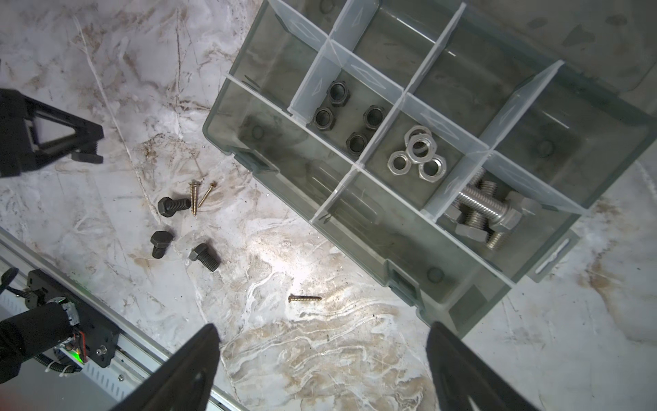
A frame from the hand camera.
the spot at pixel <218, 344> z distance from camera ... 9.5 centimeters
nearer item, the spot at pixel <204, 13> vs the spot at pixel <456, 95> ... the spot at pixel <456, 95>
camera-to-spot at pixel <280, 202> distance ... 27.0 centimeters
